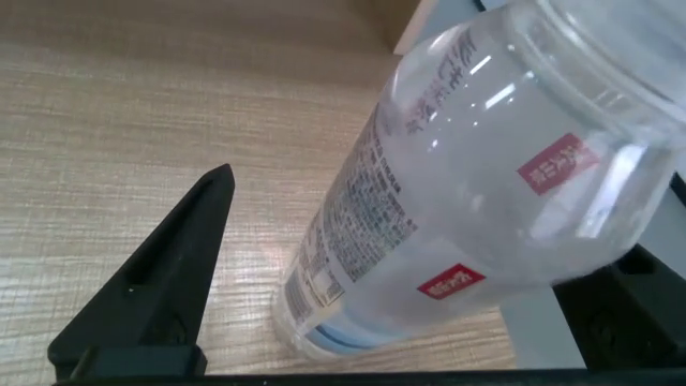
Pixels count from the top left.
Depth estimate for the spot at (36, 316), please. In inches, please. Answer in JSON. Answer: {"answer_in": 5.6}
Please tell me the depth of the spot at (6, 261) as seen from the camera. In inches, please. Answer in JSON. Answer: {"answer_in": 5.8}
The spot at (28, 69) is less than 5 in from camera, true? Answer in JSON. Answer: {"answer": false}
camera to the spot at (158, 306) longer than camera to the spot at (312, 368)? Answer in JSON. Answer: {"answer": false}
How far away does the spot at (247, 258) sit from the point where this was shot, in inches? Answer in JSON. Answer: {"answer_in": 7.1}
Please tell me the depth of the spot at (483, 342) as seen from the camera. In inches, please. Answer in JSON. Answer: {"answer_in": 8.1}
